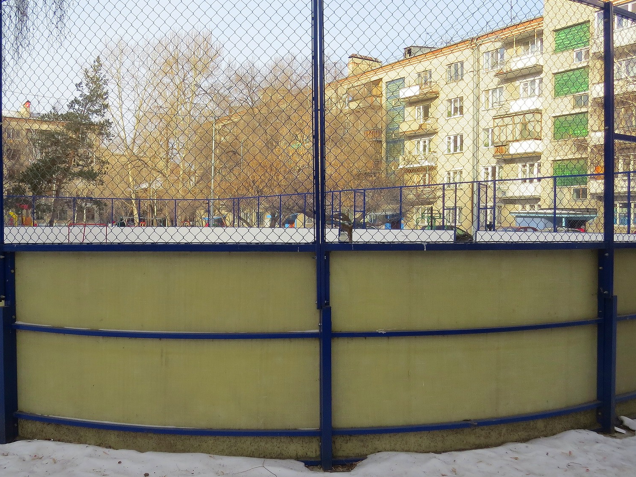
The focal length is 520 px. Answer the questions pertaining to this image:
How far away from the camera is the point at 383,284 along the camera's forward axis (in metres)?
3.54

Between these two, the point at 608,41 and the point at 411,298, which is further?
the point at 608,41

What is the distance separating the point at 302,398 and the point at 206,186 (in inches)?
70.5

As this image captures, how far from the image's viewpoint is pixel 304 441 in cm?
343

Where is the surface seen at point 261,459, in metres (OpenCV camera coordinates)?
(-0.37, 1.43, 3.35)

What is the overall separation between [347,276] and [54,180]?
2626 mm

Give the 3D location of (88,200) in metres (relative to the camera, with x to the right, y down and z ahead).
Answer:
(-2.39, -0.39, 5.25)

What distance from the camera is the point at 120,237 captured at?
18.6 ft

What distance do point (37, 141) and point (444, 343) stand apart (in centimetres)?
337

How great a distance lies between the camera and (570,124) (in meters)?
4.46

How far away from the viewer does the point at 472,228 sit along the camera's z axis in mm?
7472

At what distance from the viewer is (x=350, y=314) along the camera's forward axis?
3493 mm

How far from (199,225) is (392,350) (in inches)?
78.0

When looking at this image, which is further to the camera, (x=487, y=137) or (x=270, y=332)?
(x=487, y=137)

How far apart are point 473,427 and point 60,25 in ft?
13.7

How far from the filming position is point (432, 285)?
11.9 ft

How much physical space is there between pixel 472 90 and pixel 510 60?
0.45 m

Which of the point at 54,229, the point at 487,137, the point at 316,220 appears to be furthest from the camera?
the point at 54,229

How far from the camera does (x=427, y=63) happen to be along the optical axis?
3.87 metres

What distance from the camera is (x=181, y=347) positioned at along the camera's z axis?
3.43 meters

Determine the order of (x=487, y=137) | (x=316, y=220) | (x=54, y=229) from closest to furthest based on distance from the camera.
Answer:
(x=316, y=220), (x=487, y=137), (x=54, y=229)

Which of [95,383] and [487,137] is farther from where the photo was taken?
[487,137]

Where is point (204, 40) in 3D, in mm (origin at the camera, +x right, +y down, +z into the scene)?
(-810, -1404, 3651)
